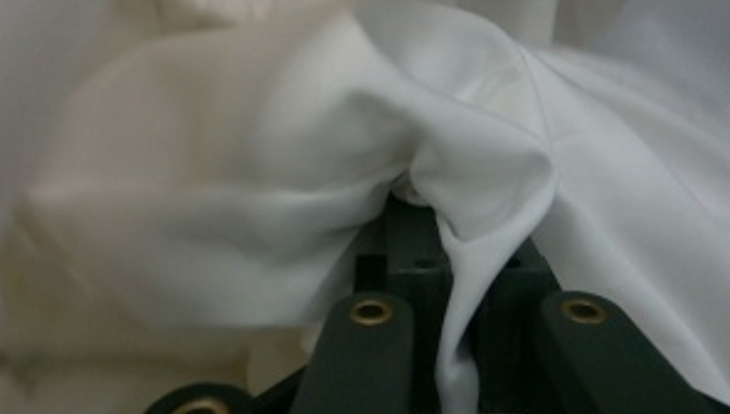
The surface at (494, 94) sits 9 centimetres from the camera.
Of the surface at (467, 119) and the surface at (635, 346), the one in front from the camera's view is the surface at (635, 346).
In this image, the depth of the surface at (363, 161) is roughly 9 centimetres.
